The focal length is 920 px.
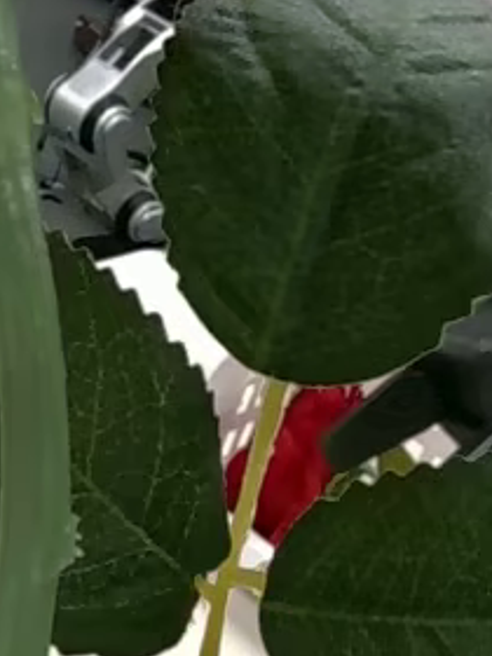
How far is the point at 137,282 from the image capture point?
2.992ft

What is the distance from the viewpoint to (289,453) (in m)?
0.607

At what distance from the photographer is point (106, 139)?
2045mm

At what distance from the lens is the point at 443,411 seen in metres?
0.436

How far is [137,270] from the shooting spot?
934 millimetres

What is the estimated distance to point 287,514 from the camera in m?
0.598
